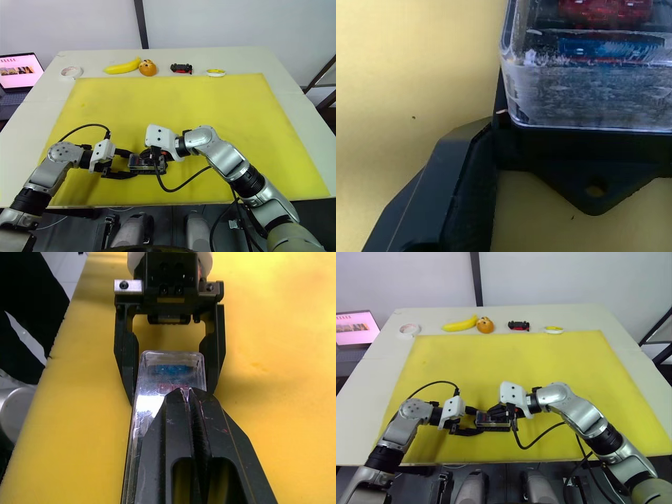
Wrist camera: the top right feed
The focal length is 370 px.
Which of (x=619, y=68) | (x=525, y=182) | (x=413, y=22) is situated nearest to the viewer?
(x=619, y=68)

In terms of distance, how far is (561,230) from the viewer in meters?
0.090

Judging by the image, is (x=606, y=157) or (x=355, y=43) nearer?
(x=606, y=157)

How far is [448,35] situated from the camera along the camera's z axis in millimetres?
124

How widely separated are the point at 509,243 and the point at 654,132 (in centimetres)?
4.2

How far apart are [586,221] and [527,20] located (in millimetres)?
49

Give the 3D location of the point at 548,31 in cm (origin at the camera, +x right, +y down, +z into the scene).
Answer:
(0.9, -1.8, 7.3)

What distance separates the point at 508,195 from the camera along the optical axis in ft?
0.305

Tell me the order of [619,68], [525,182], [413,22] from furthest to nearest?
[413,22]
[525,182]
[619,68]

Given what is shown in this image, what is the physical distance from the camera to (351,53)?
0.410ft

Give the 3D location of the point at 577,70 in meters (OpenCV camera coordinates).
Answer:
(0.014, -0.010, 0.069)

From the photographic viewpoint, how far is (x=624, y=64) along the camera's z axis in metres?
0.066

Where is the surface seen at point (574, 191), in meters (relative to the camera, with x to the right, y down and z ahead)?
(0.016, 0.015, 0.086)

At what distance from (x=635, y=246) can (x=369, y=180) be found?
0.069m

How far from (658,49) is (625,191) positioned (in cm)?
3.4

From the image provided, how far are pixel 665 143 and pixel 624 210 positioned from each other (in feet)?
0.076

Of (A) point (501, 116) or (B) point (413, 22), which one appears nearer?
(A) point (501, 116)

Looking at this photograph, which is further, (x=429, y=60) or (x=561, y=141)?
(x=429, y=60)

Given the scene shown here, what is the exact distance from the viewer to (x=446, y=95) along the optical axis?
11.3 cm

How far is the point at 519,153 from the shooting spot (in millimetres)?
88

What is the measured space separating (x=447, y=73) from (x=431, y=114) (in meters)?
0.014

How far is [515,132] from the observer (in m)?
0.085

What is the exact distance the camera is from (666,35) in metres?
0.068
